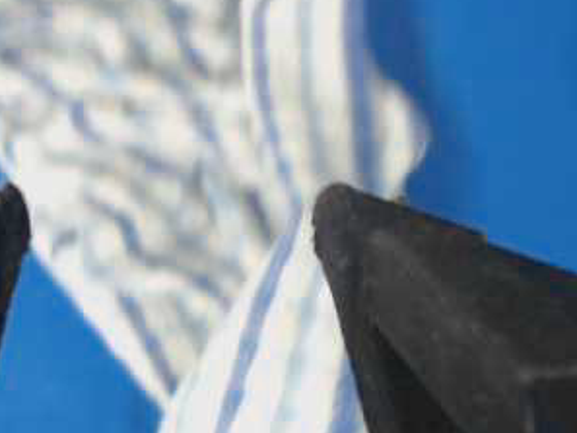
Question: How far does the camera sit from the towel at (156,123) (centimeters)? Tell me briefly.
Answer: Looking through the camera, the towel at (156,123) is about 36cm away.

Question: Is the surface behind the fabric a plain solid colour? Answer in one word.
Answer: Yes

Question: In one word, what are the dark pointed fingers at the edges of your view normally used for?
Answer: Gripping

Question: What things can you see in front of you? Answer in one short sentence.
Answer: I can see a white cloth with blue stripes on a blue surface, and the black fingers of my gripper.

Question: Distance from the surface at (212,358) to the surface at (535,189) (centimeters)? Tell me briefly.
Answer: Between the surface at (535,189) and the surface at (212,358), the distance is 10cm.

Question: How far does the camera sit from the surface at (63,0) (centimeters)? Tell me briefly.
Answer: The camera is separated from the surface at (63,0) by 36cm.

